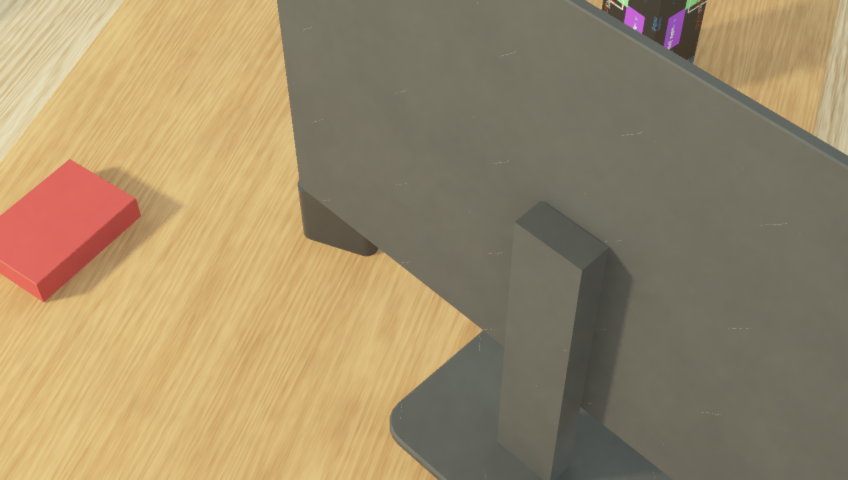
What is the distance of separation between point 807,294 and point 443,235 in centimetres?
32.0

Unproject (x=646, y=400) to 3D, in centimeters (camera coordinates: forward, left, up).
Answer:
(82.9, -15.0, -10.8)

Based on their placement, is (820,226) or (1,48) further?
(1,48)

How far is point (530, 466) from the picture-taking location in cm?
96.0

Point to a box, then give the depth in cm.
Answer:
(61, 228), 110.0 cm

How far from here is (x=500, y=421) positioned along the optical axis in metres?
0.95

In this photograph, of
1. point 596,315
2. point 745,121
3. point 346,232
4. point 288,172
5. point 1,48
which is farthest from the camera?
point 1,48

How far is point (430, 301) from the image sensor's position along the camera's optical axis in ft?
3.54

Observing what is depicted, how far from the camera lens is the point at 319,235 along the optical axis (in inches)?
43.85

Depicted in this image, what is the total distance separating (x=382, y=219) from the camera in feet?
3.16

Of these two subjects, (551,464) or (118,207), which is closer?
(551,464)

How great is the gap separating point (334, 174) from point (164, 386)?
23.1cm

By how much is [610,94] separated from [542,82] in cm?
5.2

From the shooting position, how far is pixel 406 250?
964mm

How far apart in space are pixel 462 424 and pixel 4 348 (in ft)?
1.30

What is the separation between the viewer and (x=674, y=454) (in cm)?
84.3

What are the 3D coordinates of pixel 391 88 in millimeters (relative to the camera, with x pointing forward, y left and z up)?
(840, 22, 103)

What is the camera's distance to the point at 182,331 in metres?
1.06
